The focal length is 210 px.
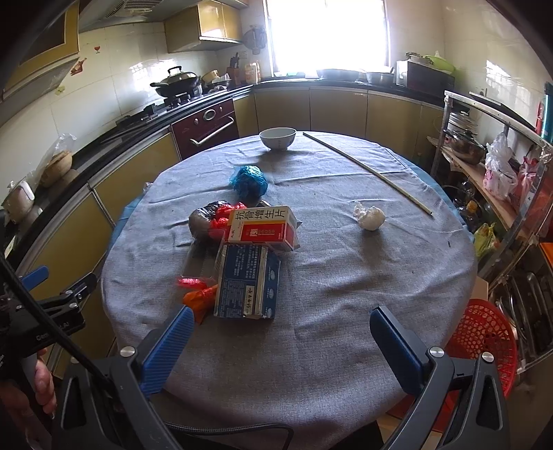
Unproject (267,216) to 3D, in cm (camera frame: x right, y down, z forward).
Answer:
(-1.5, -3.4, 25.8)

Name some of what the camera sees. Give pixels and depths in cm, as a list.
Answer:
- blue box (246,281): 24.5 cm

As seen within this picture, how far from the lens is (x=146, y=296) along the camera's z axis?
0.295 meters

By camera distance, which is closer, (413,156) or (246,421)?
(246,421)

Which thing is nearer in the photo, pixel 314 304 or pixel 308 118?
pixel 314 304

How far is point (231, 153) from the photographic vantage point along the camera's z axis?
2.145 ft

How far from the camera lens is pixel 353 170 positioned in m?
0.504

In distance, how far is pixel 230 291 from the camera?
24.2cm

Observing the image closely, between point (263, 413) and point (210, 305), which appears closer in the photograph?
point (263, 413)

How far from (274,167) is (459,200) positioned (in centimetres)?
94.7

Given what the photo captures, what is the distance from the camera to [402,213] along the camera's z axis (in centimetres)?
37.8

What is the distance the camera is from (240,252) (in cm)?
25.9

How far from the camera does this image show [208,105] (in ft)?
2.886

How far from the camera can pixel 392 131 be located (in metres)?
1.255

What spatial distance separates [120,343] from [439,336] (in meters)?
0.466

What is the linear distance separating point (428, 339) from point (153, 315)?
39.2cm

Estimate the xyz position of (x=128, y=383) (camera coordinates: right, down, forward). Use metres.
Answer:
(-0.052, 0.048, 0.047)

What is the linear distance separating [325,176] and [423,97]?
1.444 meters
